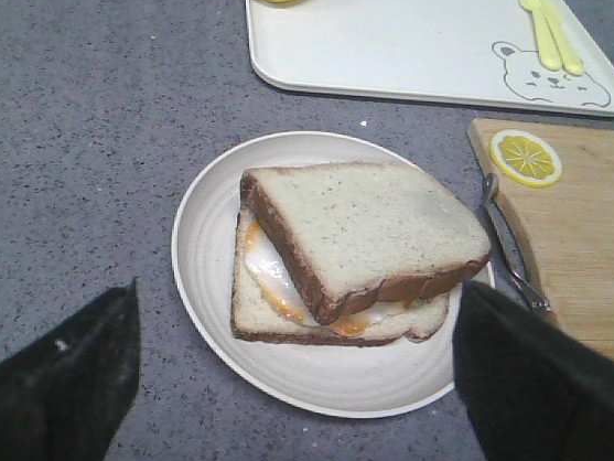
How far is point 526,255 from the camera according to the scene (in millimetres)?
381

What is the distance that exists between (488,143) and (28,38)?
1.219 feet

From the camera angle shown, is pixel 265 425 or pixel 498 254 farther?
pixel 498 254

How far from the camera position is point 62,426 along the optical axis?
0.078 metres

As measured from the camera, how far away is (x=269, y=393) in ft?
0.869

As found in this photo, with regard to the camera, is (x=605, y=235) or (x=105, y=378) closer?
(x=105, y=378)

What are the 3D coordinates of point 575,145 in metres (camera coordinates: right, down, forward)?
(0.226, -0.072, 0.459)

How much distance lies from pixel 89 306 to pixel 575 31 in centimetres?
63.9

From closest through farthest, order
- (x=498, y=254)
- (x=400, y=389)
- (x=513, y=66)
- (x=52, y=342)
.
(x=52, y=342) → (x=400, y=389) → (x=498, y=254) → (x=513, y=66)

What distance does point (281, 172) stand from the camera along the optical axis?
32.5 centimetres

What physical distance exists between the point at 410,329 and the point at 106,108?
260mm

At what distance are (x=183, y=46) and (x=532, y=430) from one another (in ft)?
1.402

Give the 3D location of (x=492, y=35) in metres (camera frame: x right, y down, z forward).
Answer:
(0.192, -0.202, 0.557)

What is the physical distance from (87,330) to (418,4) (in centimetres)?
56.3

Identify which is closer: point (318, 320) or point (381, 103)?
point (318, 320)

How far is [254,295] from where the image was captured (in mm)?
306

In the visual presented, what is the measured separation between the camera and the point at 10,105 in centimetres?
36.9

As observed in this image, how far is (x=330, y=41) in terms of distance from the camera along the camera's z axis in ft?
1.609

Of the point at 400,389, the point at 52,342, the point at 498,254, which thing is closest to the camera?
the point at 52,342

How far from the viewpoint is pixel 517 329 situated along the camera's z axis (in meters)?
0.088

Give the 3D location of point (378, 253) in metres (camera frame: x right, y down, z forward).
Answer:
(0.039, 0.012, 0.299)

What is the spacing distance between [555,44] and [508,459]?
0.571 metres

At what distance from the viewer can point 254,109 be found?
419 millimetres
